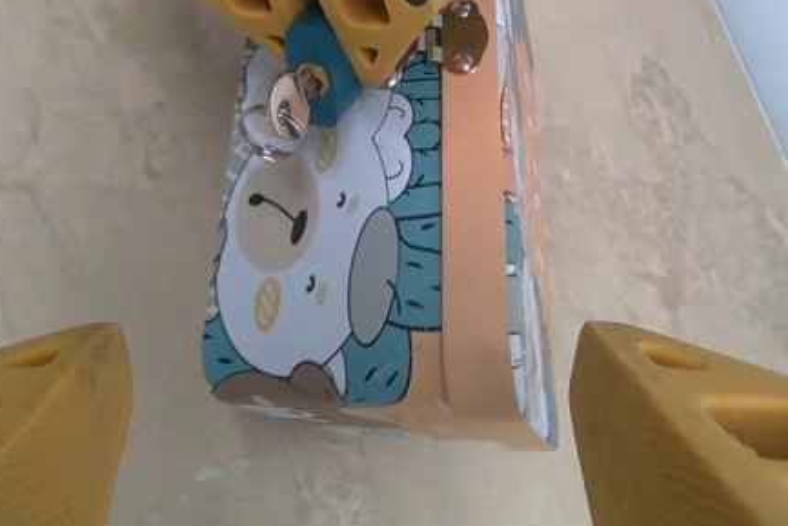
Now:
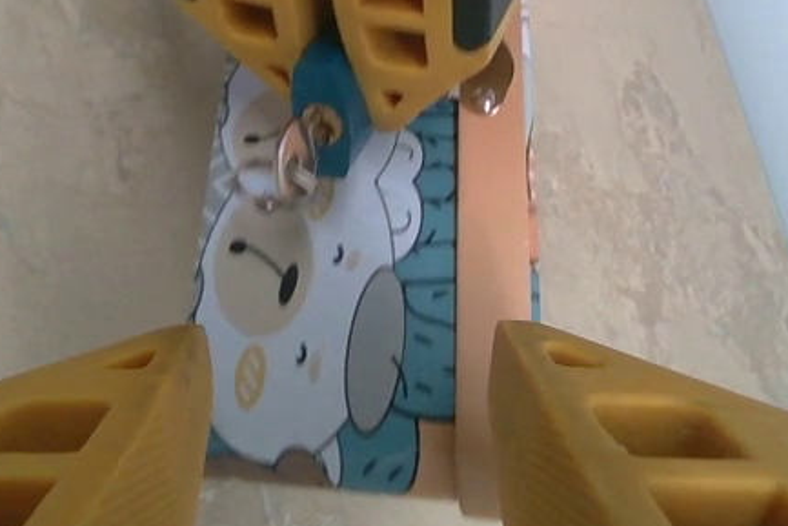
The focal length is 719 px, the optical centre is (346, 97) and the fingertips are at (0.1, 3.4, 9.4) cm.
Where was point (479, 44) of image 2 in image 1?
out of view
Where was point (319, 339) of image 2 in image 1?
[325, 270]
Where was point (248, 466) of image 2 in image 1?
[267, 380]
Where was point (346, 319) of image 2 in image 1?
[348, 252]
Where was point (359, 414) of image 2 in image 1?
[360, 329]
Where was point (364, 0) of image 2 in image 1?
out of view
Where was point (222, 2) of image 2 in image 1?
out of view
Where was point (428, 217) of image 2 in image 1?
[417, 164]
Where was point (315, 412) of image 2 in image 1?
[323, 330]
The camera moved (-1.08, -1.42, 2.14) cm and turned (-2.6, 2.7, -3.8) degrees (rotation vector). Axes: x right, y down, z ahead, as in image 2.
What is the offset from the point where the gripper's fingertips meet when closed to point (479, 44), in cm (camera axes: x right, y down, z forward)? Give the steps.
In image 1: out of view, so can't triangulate
Depth by eye ≈ 11.0 cm
Right of the camera = (x - centre x) × depth / focal length = (479 - 346) × 11.0 / 719 = 2.0 cm
Down from the camera = (y - centre y) × depth / focal length = (44 - 97) × 11.0 / 719 = -0.8 cm
From the fingertips = (right, down, depth) - fingertips = (2.0, -0.8, 11.0) - (0.1, 3.4, 9.4) = (1.9, -4.2, 1.6) cm
Would the fingertips close on that exact spot? no
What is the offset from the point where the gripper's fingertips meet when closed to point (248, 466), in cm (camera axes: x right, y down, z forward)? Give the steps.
In image 1: (267, 380)
Lens distortion: small
Corrected for the turn = (267, 380) rotated by (2.6, -2.7, 3.8) degrees = (217, 338)
Shift in y = 338 - 466 = -128 px
Pixels from centre = 338 - 97 = 241 px
Depth = (focal length × move down - pixels from centre × move ahead) / shift = (719 × (-1.42) - 241 × 2.14) / (-128) = (-1020.98 - 515.74) / (-128) = -1536.72 / (-128) = 12.0 cm
Right of the camera = (x - centre x) × depth / focal length = (248 - 346) × 12.0 / 719 = -1.6 cm
Down from the camera = (y - centre y) × depth / focal length = (466 - 97) × 12.0 / 719 = 6.2 cm
From the fingertips = (right, down, depth) - fingertips = (-1.6, 6.2, 12.0) - (0.1, 3.4, 9.4) = (-1.7, 2.8, 2.6) cm
Would the fingertips close on that exact spot? no
